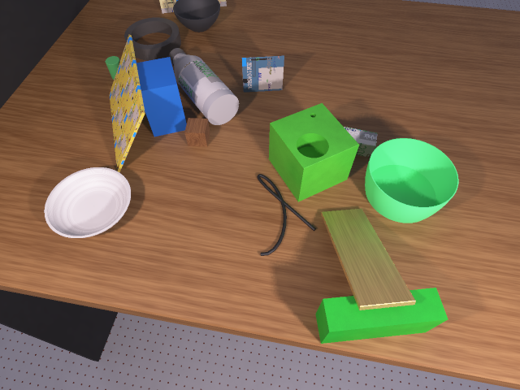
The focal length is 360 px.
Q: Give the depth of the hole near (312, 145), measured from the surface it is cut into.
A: 1.0 inches.
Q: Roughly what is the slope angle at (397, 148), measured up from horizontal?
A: 84°.
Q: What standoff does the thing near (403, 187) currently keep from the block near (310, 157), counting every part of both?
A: 0.8 inches.
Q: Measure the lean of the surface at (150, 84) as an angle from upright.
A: 90°.
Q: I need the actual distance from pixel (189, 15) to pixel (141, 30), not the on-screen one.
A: 4.0 inches.
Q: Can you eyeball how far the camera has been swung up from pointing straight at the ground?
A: 33°.
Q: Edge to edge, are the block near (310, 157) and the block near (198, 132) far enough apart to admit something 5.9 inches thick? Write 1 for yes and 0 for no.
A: 0
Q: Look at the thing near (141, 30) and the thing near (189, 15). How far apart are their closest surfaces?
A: 0.3 inches.
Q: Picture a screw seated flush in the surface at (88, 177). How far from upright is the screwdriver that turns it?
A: 50°.
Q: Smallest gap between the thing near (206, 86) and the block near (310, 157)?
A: 3.9 inches.
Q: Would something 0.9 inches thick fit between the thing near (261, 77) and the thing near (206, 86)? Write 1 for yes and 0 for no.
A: 1
